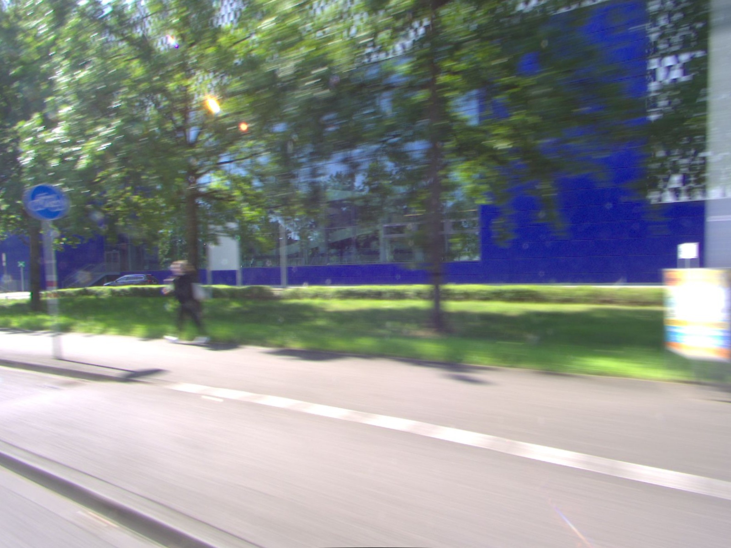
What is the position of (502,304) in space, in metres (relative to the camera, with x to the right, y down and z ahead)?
(5.00, 1.07, 16.24)

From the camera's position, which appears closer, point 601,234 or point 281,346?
point 281,346

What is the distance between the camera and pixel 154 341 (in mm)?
9427

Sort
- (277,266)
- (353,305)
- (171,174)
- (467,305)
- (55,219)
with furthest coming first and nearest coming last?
(277,266) → (353,305) → (467,305) → (171,174) → (55,219)

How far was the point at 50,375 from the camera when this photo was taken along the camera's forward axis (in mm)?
7211

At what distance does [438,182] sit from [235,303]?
1323 centimetres

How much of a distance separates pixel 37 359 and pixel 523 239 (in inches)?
1095

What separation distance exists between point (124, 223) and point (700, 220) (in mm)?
31446

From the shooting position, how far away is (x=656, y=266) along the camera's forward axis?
2642 cm

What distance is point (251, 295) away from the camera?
23.4 meters

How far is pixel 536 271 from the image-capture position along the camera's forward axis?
29740 mm

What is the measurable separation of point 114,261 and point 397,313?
46.0 meters

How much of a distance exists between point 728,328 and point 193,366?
6800mm

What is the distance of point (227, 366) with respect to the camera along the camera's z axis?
686 cm

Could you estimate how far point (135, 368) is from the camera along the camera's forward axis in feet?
22.6

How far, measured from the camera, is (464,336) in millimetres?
9686

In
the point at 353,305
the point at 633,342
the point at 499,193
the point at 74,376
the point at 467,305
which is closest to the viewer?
the point at 74,376

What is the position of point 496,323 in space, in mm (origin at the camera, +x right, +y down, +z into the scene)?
(3724, 1351, 12641)

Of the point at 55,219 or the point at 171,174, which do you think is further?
the point at 171,174

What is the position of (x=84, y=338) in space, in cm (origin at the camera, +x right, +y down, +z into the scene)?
(-634, 141, 1022)

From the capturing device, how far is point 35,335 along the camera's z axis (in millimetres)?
10997

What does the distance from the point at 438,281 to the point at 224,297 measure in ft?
54.4

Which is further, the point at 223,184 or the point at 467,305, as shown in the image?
the point at 223,184
